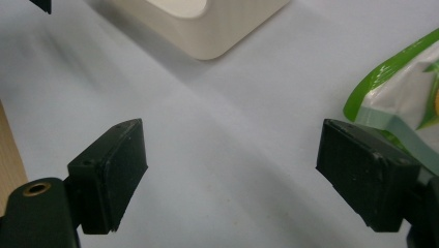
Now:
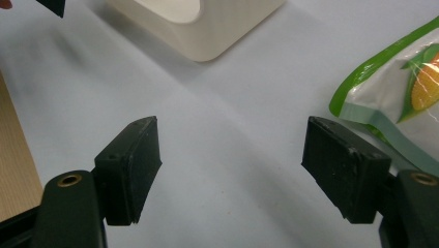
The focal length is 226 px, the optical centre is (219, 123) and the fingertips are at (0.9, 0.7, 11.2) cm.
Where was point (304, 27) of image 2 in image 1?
[312, 26]
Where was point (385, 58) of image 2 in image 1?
[403, 60]
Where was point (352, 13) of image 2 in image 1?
[362, 13]
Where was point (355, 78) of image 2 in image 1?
[371, 80]
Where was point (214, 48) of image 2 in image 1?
[219, 45]
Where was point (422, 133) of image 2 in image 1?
out of view
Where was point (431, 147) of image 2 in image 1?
out of view
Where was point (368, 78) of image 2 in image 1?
[385, 81]
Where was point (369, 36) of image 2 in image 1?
[380, 37]
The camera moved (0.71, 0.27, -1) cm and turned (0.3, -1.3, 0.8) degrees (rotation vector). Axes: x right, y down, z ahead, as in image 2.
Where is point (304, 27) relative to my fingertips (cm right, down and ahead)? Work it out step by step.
Match in image 1: (312, 26)
Lens distortion: small
With the camera's turn undone = (312, 26) rotated by (-0.3, 1.3, -0.8) degrees = (316, 25)
Parallax in x = 316 - 304 = 12 px
Pixels from centre = 316 - 219 = 97 px
Depth = (focal length * move right - pixels from centre * move ahead) / parallax = (226 * 0.71 - 97 * (-1)) / 12 = (160.46 - (-97)) / 12 = 257.46 / 12 = 21.5 cm
Right of the camera ~ 8.2 cm
Down from the camera ~ -9.2 cm
Offset = (right, down, depth) - fingertips = (8.2, -9.2, 21.5) - (0.9, 0.7, 11.2) = (7.3, -9.9, 10.3) cm
Is that point where the fingertips would close? no
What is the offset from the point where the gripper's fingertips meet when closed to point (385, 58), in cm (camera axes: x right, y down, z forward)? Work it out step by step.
Match in image 1: (403, 60)
Lens distortion: small
With the camera's turn undone = (403, 60) rotated by (-0.3, 1.3, -0.8) degrees = (410, 57)
Parallax in x = 410 - 385 = 25 px
Pixels from centre = 410 - 219 = 191 px
Depth = (focal length * move right - pixels from centre * move ahead) / parallax = (226 * 0.71 - 191 * (-1)) / 25 = (160.46 - (-191)) / 25 = 351.46 / 25 = 14.1 cm
Right of the camera = (x - centre x) * depth / focal length = (385 - 219) * 14.1 / 226 = 10.4 cm
Down from the camera = (y - centre y) * depth / focal length = (58 - 123) * 14.1 / 226 = -4.1 cm
Offset = (right, down, depth) - fingertips = (10.4, -4.1, 14.1) - (0.9, 0.7, 11.2) = (9.5, -4.8, 2.9) cm
Is that point where the fingertips would close? no
